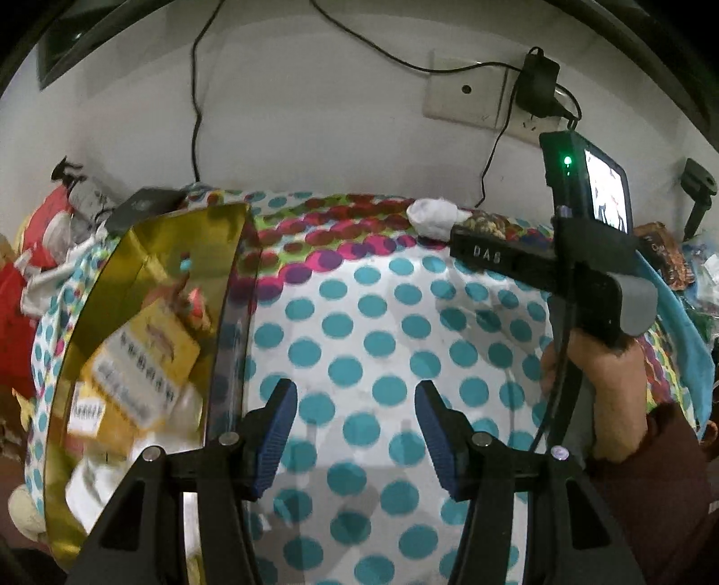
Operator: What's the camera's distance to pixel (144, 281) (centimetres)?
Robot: Approximately 23.3 centimetres.
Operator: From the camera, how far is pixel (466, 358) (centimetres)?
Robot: Maybe 20.2 centimetres.
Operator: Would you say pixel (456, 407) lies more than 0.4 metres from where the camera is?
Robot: Nope
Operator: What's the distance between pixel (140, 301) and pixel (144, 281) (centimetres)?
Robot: Estimated: 2.8 centimetres.
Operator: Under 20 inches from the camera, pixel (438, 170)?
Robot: Yep
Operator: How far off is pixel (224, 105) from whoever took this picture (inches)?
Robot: The camera is 9.5 inches from pixel (224, 105).
